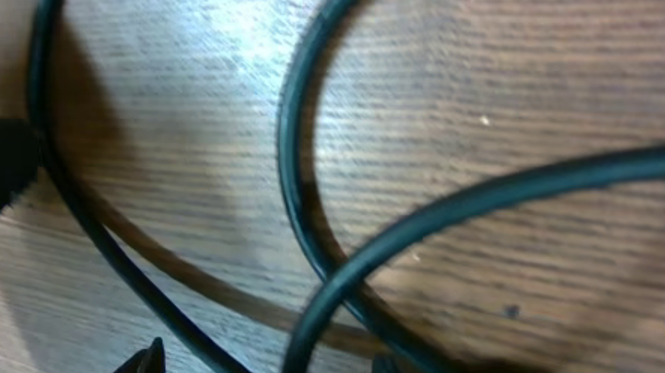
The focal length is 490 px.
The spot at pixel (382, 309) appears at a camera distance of 0.12 m.
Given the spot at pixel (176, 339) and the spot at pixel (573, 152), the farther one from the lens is the spot at pixel (176, 339).
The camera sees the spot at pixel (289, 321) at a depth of 0.13 m.
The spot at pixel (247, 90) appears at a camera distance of 0.12 m.
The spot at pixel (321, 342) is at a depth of 0.12 m.
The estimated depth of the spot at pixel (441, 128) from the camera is 0.11 m.
